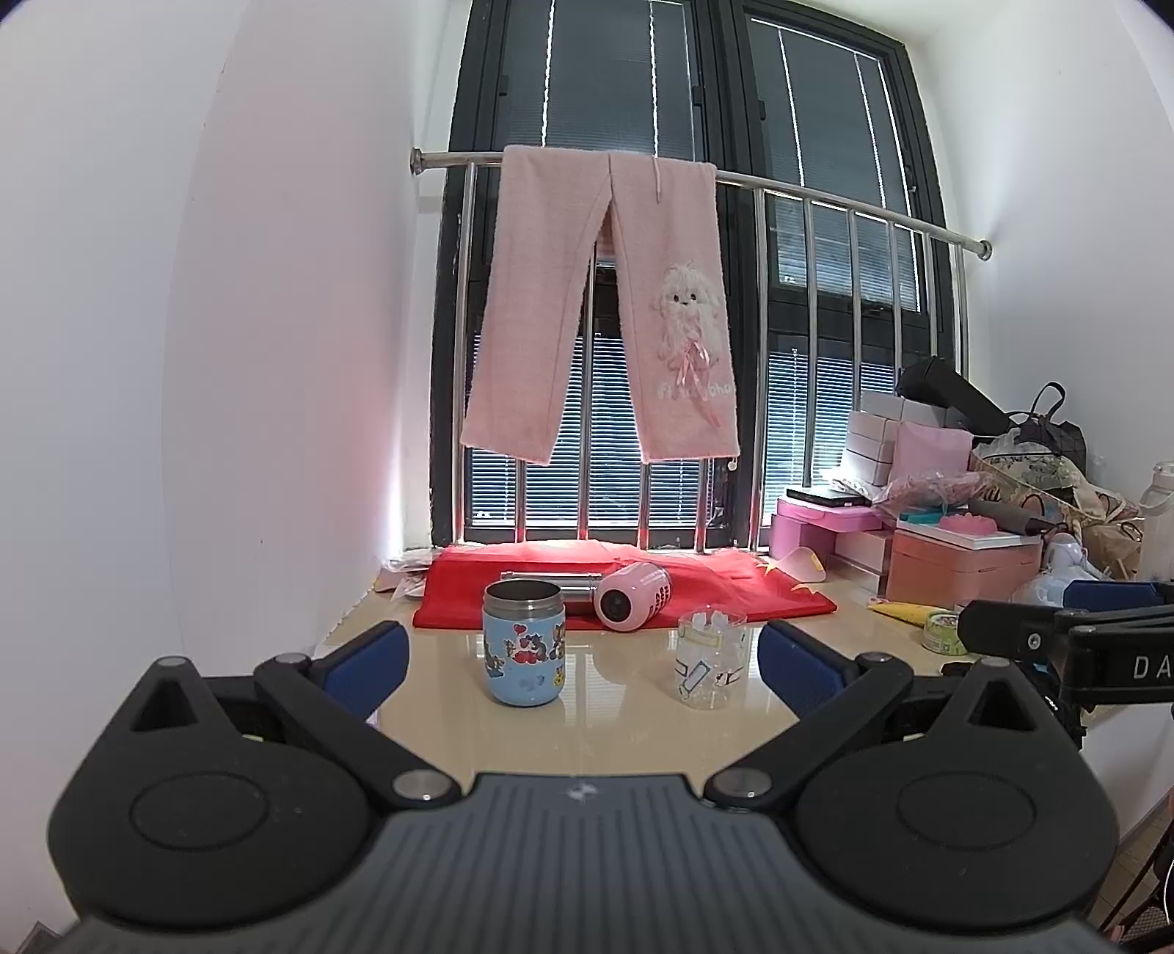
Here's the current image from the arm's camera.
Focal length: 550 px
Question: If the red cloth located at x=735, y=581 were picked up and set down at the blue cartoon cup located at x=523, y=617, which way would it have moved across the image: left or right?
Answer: Left.

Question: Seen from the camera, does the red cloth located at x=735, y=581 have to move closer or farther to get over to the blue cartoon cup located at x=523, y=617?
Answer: Closer.

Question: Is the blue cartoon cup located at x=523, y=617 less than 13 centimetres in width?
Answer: Yes.

